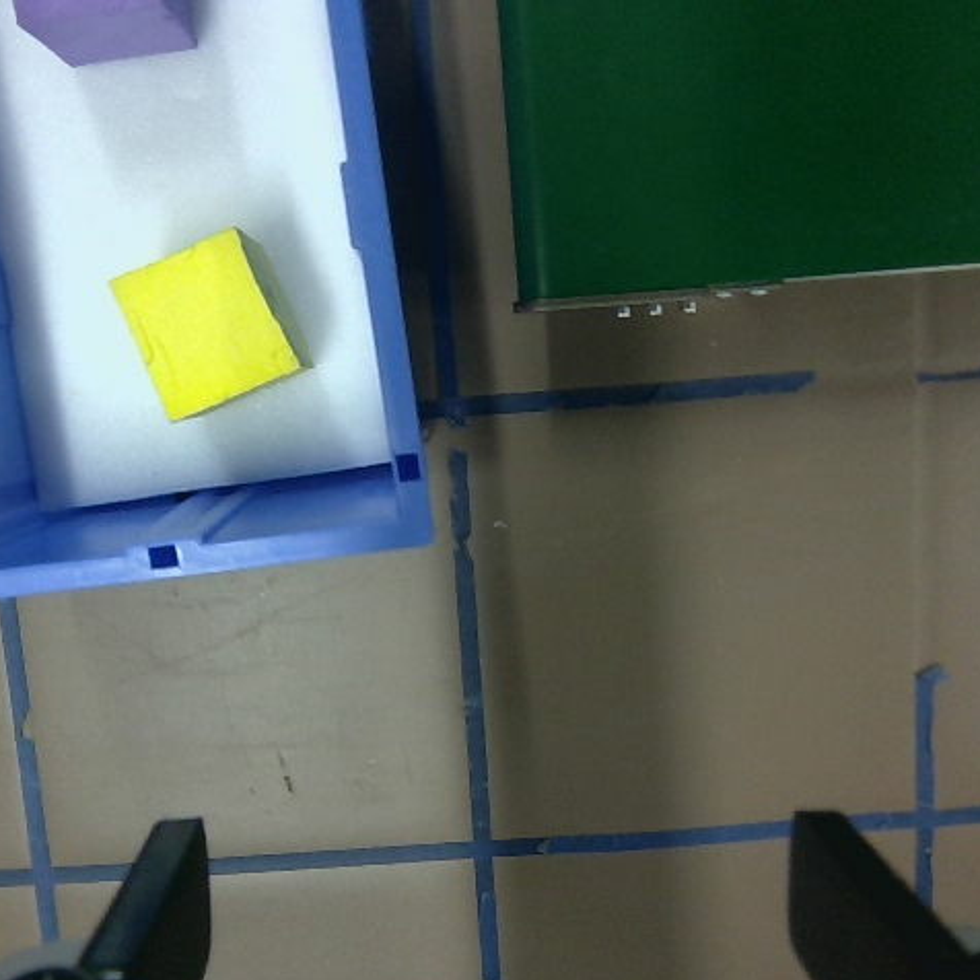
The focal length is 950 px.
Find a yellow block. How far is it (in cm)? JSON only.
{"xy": [208, 322], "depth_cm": 39.6}
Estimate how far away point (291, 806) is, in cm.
52.9
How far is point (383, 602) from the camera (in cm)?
51.1
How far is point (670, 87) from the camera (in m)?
0.399
